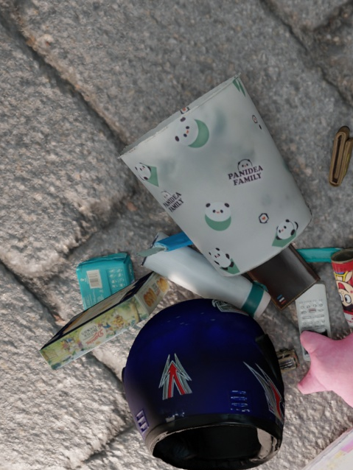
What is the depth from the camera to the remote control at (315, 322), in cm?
123.0
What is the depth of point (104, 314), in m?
1.087
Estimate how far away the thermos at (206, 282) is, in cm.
115.9
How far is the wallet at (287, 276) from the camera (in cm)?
119.2
